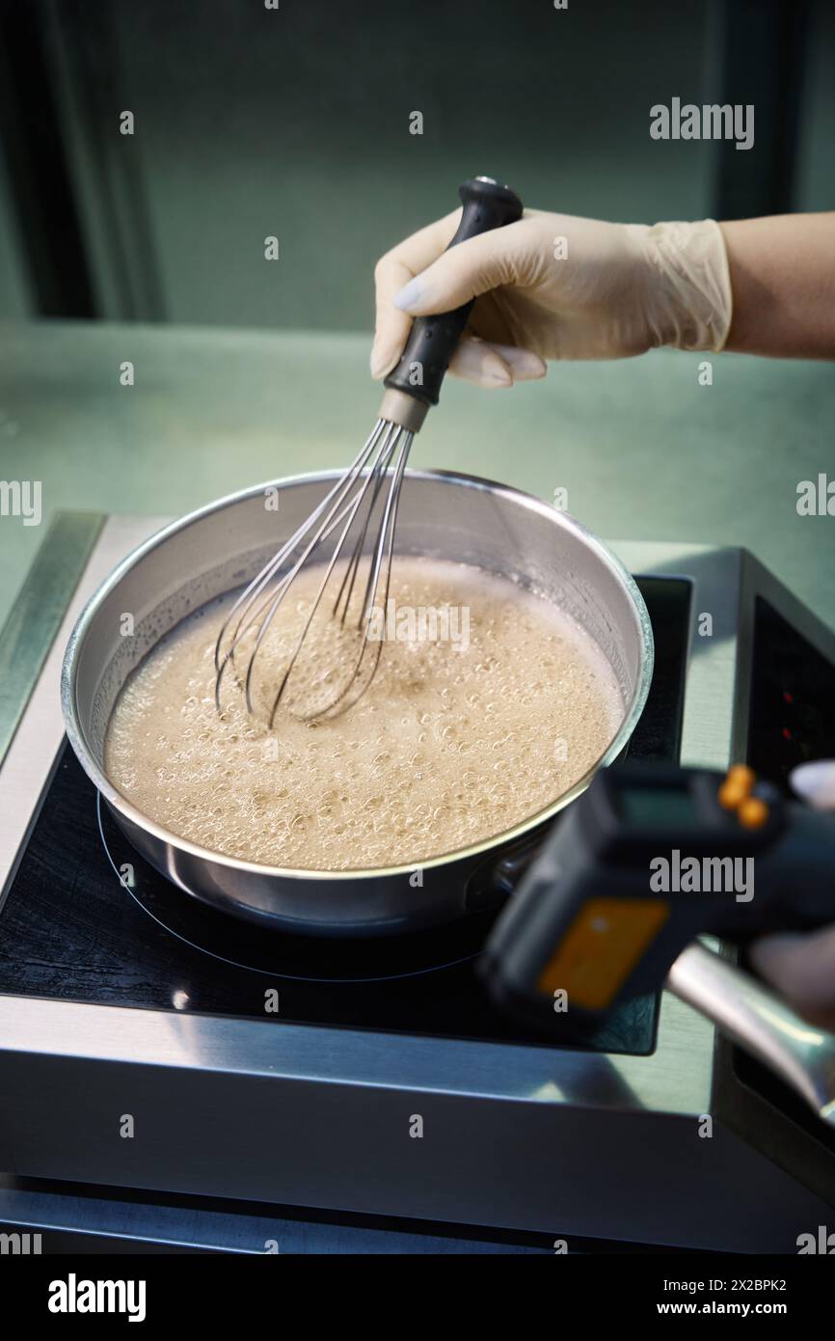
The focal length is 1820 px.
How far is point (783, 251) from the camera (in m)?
0.85
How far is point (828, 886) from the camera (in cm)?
55.8
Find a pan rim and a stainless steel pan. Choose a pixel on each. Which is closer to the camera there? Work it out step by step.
Pan rim: pixel (350, 872), depth ≈ 63.6 cm
Stainless steel pan: pixel (230, 564), depth ≈ 82.6 cm
Comparison: 63.6 < 82.6
Closer: pan rim
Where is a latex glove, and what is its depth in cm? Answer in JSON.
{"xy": [556, 292], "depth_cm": 83.9}
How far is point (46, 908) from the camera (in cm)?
72.1
